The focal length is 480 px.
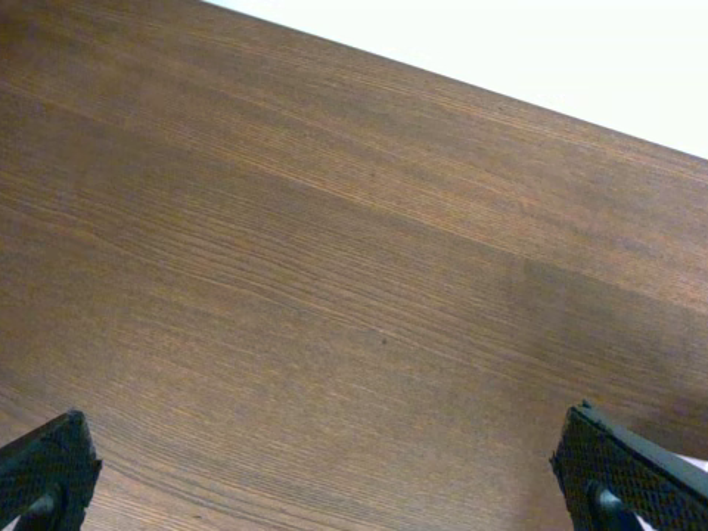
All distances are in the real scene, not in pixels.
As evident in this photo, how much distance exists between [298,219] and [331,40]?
0.183m

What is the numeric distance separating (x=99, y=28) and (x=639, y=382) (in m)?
0.577

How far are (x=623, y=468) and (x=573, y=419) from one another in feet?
0.055

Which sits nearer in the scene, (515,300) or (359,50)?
(515,300)

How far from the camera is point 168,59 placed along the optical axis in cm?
43.5

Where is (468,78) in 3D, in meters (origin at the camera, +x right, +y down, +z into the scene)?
(0.109, -0.179, 0.463)

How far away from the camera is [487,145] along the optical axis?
449 millimetres

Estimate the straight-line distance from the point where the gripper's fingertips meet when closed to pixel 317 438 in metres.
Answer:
0.296

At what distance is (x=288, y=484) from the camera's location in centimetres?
36.2

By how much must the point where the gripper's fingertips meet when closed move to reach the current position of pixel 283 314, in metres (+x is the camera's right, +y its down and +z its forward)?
(-0.052, 0.007, 0.297)

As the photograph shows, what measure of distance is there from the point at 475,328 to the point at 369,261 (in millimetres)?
105

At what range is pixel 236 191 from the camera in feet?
1.353

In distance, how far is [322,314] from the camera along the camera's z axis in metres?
0.395

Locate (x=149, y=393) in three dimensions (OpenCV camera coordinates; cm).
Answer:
(-16.0, 10.0, 36.6)

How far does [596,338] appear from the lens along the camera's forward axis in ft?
1.364

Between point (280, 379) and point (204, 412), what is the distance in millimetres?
64

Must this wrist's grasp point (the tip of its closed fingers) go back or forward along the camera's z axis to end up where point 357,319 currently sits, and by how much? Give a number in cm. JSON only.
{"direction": "forward", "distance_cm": 30.3}

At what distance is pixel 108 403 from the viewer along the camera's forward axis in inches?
14.23

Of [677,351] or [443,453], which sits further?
[677,351]

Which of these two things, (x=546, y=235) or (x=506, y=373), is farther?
(x=546, y=235)

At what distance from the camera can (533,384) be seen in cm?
40.1

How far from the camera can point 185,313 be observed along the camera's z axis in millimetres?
384

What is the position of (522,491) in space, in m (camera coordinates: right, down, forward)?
(0.132, 0.178, 0.380)

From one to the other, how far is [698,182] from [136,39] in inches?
21.47

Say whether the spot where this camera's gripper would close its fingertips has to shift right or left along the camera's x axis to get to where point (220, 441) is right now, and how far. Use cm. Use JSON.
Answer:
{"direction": "left", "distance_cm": 9.8}
